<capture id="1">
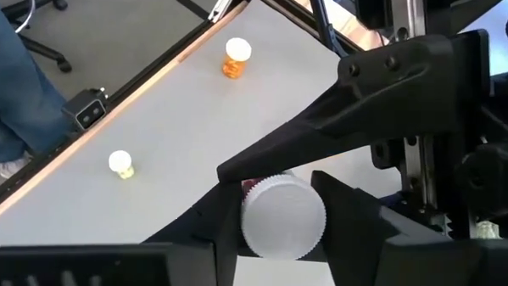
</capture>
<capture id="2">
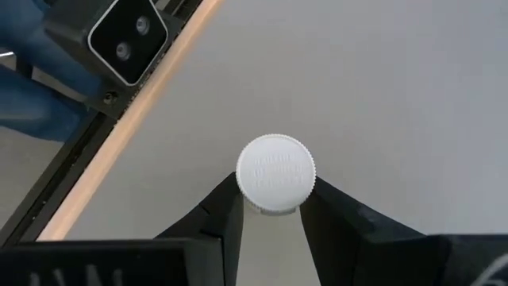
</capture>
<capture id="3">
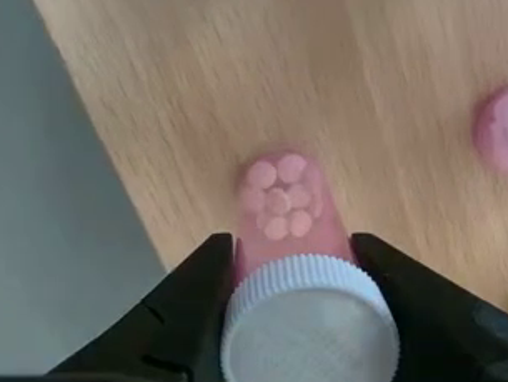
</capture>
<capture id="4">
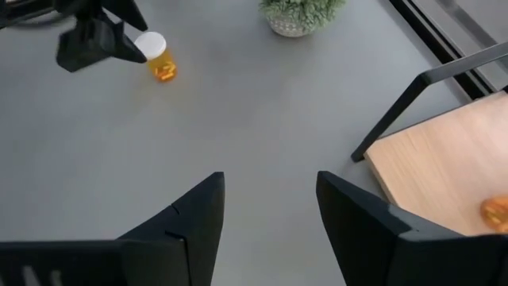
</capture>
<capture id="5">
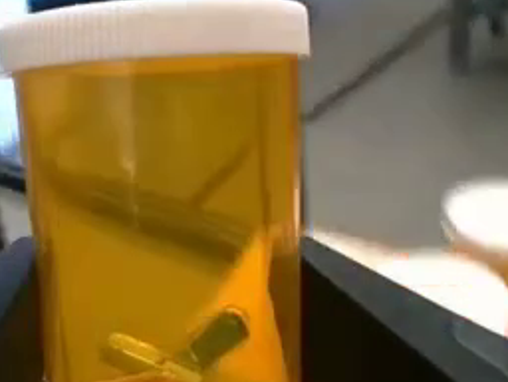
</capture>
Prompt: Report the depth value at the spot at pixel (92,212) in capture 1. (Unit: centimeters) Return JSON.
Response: {"value_cm": 39}

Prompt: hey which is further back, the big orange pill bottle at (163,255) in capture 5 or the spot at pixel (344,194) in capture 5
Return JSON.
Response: {"value": "spot at pixel (344,194) in capture 5"}

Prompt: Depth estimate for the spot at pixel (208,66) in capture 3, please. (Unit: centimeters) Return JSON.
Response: {"value_cm": 13}

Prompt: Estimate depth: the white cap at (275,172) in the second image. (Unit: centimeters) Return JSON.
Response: {"value_cm": 9}

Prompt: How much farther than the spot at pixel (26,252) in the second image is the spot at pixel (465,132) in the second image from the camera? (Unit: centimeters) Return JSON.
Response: {"value_cm": 12}

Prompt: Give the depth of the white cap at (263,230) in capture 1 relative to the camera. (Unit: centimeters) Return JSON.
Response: {"value_cm": 8}

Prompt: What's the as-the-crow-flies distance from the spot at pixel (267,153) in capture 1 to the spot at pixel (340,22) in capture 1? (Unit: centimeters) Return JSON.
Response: {"value_cm": 68}

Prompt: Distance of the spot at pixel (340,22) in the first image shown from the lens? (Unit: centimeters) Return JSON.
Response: {"value_cm": 67}

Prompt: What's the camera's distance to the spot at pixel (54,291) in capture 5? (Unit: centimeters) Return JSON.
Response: {"value_cm": 9}

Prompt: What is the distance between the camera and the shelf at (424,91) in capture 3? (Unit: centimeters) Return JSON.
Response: {"value_cm": 13}

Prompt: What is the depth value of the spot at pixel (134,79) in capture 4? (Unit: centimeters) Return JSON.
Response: {"value_cm": 42}

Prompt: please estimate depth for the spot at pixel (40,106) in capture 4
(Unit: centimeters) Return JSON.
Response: {"value_cm": 42}

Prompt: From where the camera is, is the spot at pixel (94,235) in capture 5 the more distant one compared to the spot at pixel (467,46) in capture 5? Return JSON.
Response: {"value": false}

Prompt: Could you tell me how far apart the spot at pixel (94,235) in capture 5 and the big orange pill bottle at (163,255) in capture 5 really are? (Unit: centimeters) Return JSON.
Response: {"value_cm": 1}

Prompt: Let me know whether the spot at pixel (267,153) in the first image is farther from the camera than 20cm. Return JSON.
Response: {"value": false}

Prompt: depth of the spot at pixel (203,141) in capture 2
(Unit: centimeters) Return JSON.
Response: {"value_cm": 15}

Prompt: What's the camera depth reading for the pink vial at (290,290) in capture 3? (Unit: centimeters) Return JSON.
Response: {"value_cm": 8}

